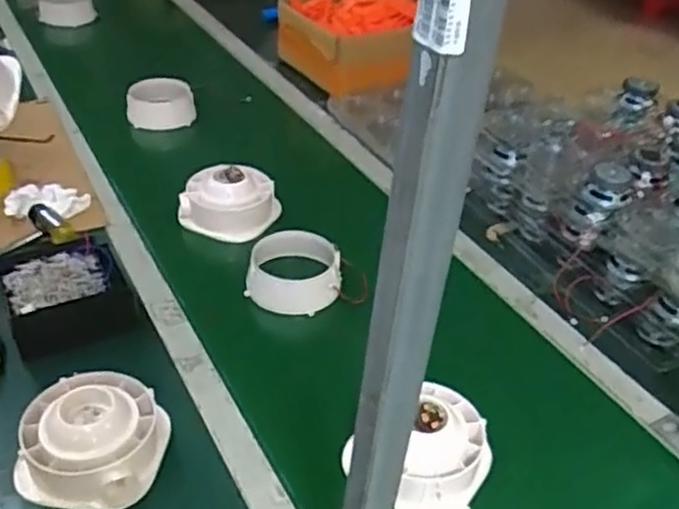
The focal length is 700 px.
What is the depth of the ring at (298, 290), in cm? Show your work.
Edge pixels: (245, 277), (341, 277)
Actual span ≈ 13.2 cm
Span in pixels = 341 - 245 = 96 px
Depth = focal length · actual span / span in pixels = 700 · 13.2 / 96 = 96.2 cm
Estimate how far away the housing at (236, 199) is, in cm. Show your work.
Edge pixels: (178, 207), (282, 207)
Actual span ≈ 16.1 cm
Span in pixels = 282 - 178 = 104 px
Depth = focal length · actual span / span in pixels = 700 · 16.1 / 104 = 108.4 cm
